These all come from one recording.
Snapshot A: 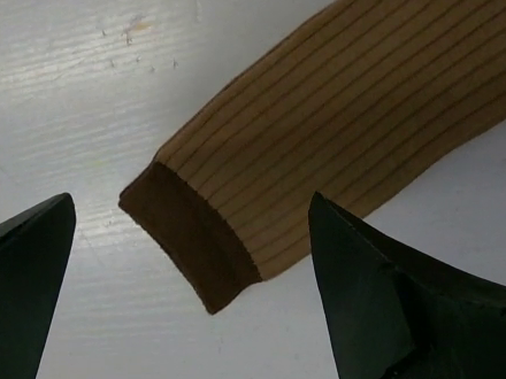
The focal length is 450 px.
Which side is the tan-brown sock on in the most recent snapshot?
Right
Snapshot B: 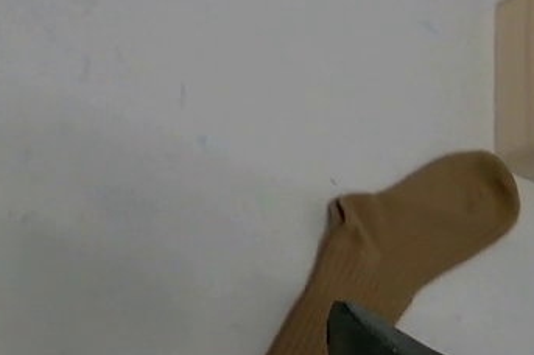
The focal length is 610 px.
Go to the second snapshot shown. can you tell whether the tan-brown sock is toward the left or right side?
Right
